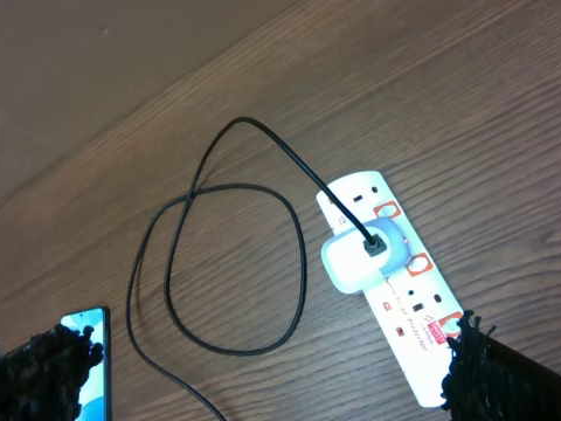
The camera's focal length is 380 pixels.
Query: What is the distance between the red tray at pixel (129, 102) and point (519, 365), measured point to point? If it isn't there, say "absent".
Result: absent
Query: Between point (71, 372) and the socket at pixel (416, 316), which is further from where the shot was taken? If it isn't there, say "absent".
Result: My answer is the socket at pixel (416, 316).
